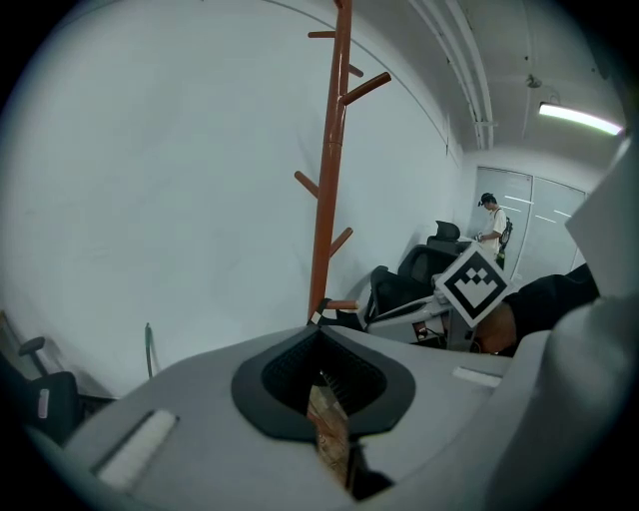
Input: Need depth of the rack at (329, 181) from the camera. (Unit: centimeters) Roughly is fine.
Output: 24cm.
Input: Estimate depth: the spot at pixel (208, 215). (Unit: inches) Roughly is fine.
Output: 16in.
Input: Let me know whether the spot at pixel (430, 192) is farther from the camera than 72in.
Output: No.
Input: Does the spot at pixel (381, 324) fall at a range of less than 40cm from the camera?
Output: Yes.
